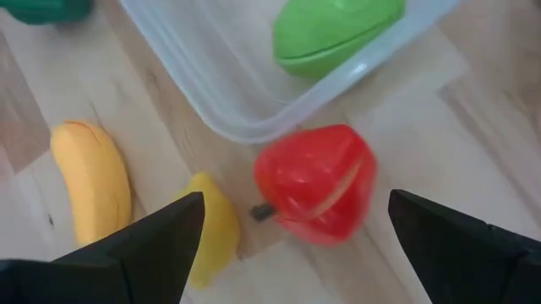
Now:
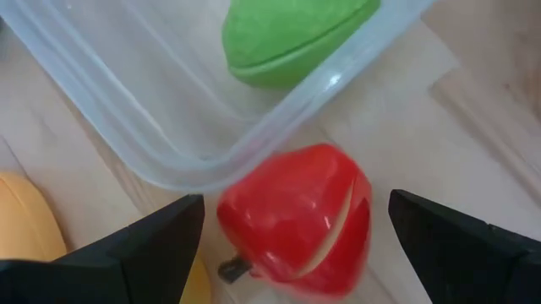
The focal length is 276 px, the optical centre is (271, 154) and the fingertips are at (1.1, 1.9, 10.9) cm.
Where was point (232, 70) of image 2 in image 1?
[276, 59]
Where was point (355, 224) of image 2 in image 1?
[357, 185]
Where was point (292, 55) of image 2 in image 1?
[324, 53]
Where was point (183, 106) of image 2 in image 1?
[233, 86]
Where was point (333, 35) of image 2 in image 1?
[357, 41]
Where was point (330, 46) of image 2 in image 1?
[355, 48]
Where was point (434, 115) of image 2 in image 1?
[441, 113]
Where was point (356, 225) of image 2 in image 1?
[359, 185]
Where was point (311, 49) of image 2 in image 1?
[339, 50]
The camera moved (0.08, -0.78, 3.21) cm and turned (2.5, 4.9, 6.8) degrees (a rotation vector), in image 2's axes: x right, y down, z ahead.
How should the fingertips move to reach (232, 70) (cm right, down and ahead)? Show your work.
In image 1: (276, 59)
Lens distortion: small
Corrected for the turn = (276, 59) rotated by (-2.5, -4.9, -6.8) degrees = (242, 73)
Disparity in x = 242 − 232 = 10 px
Pixels from centre = 242 − 271 = -29 px
Depth = (focal length × move right − pixels from centre × move ahead) / disparity = (276 × 0.08 − (-29) × 3.21) / 10 = (22.08 − (-93.09)) / 10 = 115.17 / 10 = 11.5 cm
Right of the camera = (x − centre x) × depth / focal length = (232 − 271) × 11.5 / 276 = -1.6 cm
Down from the camera = (y − centre y) × depth / focal length = (70 − 154) × 11.5 / 276 = -3.5 cm
Offset = (right, down, depth) − fingertips = (-1.6, -3.5, 11.5) − (1.1, 1.9, 10.9) = (-2.7, -5.4, 0.6) cm
Between the fingers? no
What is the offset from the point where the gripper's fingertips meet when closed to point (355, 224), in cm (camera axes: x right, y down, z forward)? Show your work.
In image 1: (357, 185)
Lens distortion: small
Corrected for the turn = (357, 185) rotated by (-2.5, -4.9, -6.8) degrees = (336, 188)
Disparity in y = 188 − 224 = -36 px
Pixels from centre = 188 − 154 = 34 px
Depth = (focal length × move down − pixels from centre × move ahead) / disparity = (276 × (-0.78) − 34 × 3.21) / (-36) = (-215.28 − 109.14) / (-36) = -324.42 / (-36) = 9.0 cm
Right of the camera = (x − centre x) × depth / focal length = (355 − 271) × 9.0 / 276 = 2.7 cm
Down from the camera = (y − centre y) × depth / focal length = (224 − 154) × 9.0 / 276 = 2.3 cm
Offset = (right, down, depth) − fingertips = (2.7, 2.3, 9.0) − (1.1, 1.9, 10.9) = (1.6, 0.4, -1.9) cm
Between the fingers? yes
